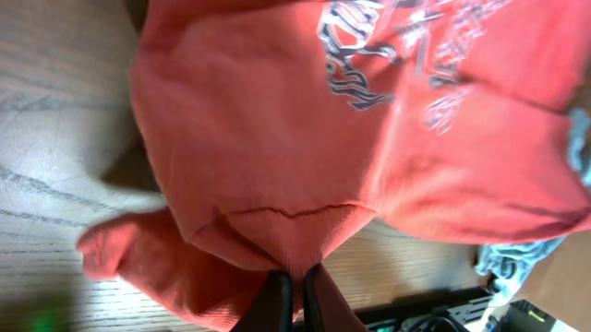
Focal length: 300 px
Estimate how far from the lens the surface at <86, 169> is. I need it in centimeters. 19.1 cm.
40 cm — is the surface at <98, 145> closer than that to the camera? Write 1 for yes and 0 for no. 1
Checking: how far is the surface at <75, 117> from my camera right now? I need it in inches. 7.1 in.
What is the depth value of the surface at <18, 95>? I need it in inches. 6.4 in.
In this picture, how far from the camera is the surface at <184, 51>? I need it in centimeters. 18.4 cm.
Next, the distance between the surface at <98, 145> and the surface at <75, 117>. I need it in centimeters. 2.0 cm.
